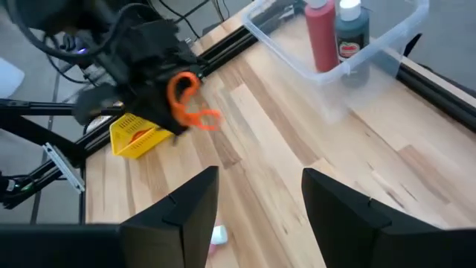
Question: In pixel coordinates where y counts downward from the top row, which of the orange-handled scissors at (189, 119) or the red bottle at (316, 21) has the larger y value?
(1) the orange-handled scissors (2) the red bottle
Answer: 1

Question: In image pixel coordinates, with x growing rightward, does the red bottle at (316, 21) have a smaller x value than the orange-handled scissors at (189, 119)?
(1) no (2) yes
Answer: 1

Question: From the camera's view, to catch the orange-handled scissors at (189, 119) before it topples sideways into the red bottle at (316, 21), put the support on its right or left side?
(1) right (2) left
Answer: 1

